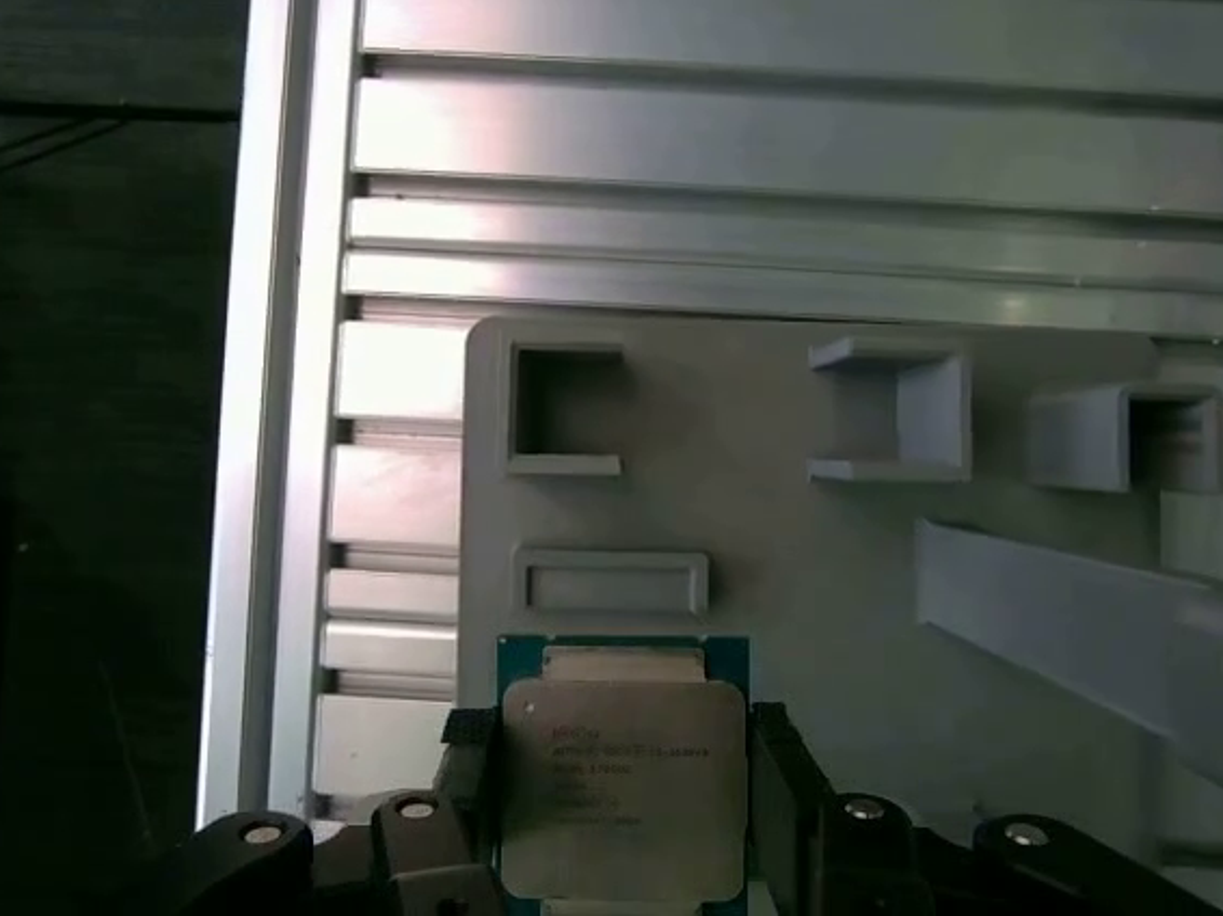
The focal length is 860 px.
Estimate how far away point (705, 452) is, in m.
0.267
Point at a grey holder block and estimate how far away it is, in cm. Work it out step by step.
Position in the image: (1118, 435)
Edges: (1126, 383), (1126, 491)
Size in the image = 491 - 383 = 108 px
Physical size ~ 2.9 cm
Distance = focal length * physical size / size in the image = 860 * 2.9 / 108 = 23.1 cm
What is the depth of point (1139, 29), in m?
0.277
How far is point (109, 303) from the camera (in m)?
1.136
